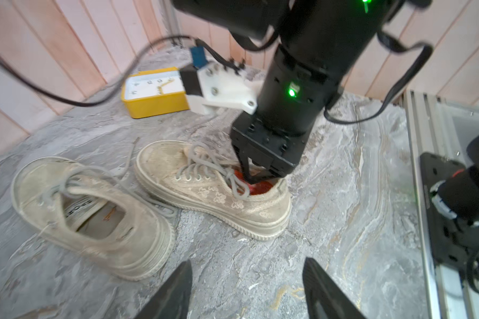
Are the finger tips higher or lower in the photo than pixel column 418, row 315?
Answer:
higher
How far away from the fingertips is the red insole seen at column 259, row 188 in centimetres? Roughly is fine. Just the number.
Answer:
13
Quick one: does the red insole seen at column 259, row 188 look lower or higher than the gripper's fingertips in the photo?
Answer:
higher
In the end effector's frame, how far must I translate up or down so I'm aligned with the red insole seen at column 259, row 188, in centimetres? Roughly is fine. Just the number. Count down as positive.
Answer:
4
